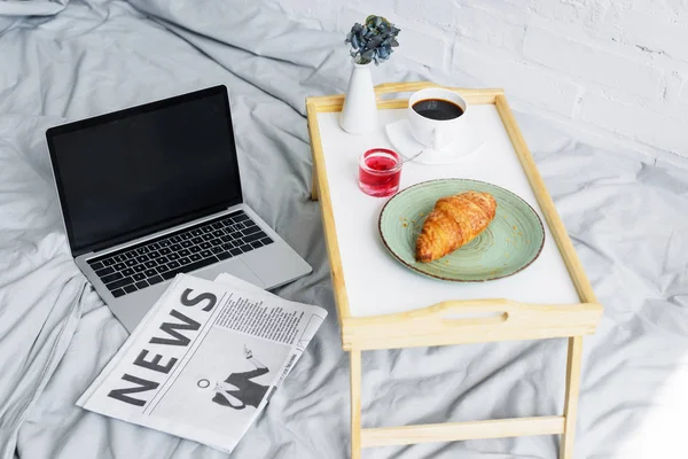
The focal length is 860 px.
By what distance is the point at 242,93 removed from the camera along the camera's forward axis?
71.3 inches

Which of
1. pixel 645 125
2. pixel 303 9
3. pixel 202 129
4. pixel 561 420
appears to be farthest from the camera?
pixel 303 9

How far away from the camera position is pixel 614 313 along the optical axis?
1.36 meters

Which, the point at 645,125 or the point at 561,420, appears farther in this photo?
the point at 645,125

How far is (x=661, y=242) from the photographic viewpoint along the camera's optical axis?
1.49m

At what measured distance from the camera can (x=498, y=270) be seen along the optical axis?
3.60 ft

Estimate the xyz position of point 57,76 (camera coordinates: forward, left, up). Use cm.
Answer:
(184, 61, 33)

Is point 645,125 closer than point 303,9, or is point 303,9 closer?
point 645,125

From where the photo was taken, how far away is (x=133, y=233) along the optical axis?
1.44 m

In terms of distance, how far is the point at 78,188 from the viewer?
53.1 inches

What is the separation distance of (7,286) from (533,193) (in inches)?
32.3

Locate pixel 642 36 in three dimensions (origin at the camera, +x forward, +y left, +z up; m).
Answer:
(1.64, -0.57, 0.37)

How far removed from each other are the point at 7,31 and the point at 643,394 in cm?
156

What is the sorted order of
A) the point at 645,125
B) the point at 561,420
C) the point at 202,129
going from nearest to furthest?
the point at 561,420 → the point at 202,129 → the point at 645,125

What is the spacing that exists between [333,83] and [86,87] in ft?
1.70

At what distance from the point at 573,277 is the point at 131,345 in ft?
2.12

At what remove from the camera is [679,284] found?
1.42 m

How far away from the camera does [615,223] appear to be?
4.98 ft

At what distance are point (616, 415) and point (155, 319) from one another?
69cm

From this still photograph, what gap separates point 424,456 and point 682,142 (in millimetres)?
914

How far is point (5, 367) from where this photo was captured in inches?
49.1

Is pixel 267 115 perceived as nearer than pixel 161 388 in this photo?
No

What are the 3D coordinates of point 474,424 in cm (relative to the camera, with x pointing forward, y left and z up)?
(114, -17, -26)
